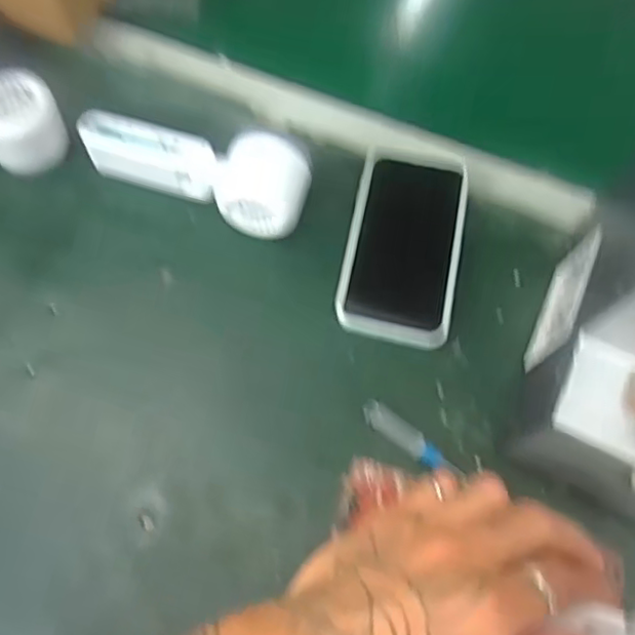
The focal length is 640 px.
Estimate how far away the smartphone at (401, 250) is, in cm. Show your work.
Edge pixels: (416, 158), (388, 341)
Physical size parallel to the image plane ≈ 13.2 cm
Size in the image = sqrt((416 - 388)^2 + (341 - 158)^2) = 185 px
Depth = focal length * physical size / size in the image = 640 * 13.2 / 185 = 45.7 cm
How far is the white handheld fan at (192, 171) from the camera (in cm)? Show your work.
Edge pixels: (77, 122), (306, 199)
Physical size parallel to the image plane ≈ 17.8 cm
Size in the image = sqrt((306 - 77)^2 + (199 - 122)^2) = 242 px
Depth = focal length * physical size / size in the image = 640 * 17.8 / 242 = 47.1 cm
